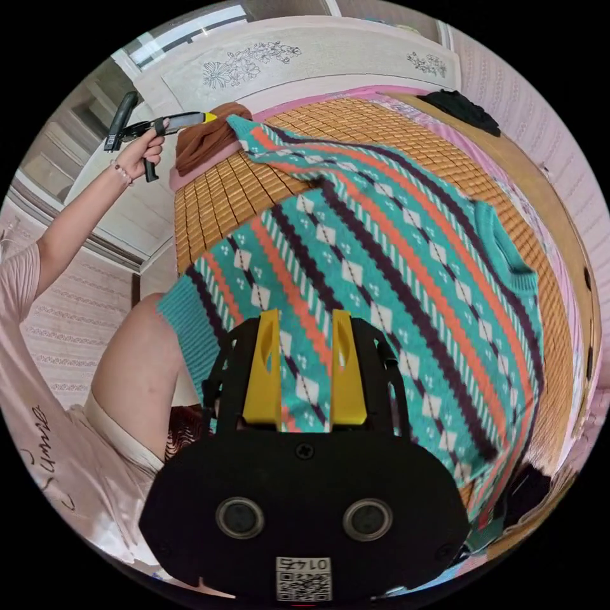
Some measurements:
(1) Tell me the distance from the viewpoint to the surface at (x=272, y=210).
[A] 30.6 cm
[B] 21.0 cm
Solution: [A]
(2) Distance of the surface at (x=267, y=405) from the lens?
[A] 6.3 cm
[B] 11.1 cm
Solution: [A]
(3) Compared with the surface at (x=349, y=266), is the surface at (x=382, y=390) farther from the camera?
[A] No
[B] Yes
Solution: [A]
